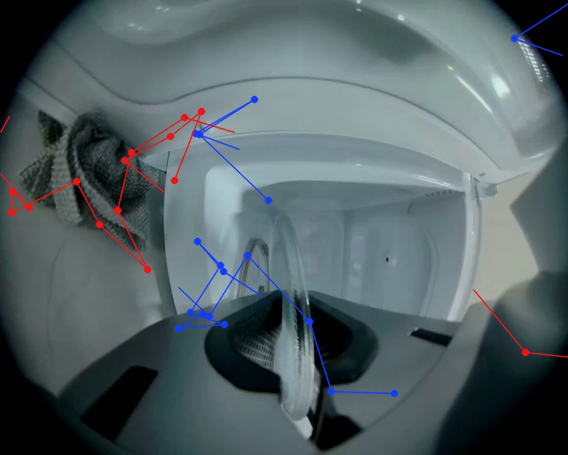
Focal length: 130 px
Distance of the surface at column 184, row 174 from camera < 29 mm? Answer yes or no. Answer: no
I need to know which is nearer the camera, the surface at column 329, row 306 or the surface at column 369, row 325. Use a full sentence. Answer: Of the surface at column 329, row 306 and the surface at column 369, row 325, the shallower in depth is the surface at column 369, row 325.
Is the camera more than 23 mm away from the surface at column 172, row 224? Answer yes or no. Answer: yes
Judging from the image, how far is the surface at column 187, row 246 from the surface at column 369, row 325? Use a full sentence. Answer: As the crow flies, the surface at column 187, row 246 to the surface at column 369, row 325 is 98 mm.
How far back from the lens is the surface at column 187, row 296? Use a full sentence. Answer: From where the picture was taken, the surface at column 187, row 296 is about 59 mm away.
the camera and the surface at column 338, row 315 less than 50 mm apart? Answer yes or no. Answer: no
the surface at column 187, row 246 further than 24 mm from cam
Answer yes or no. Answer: yes
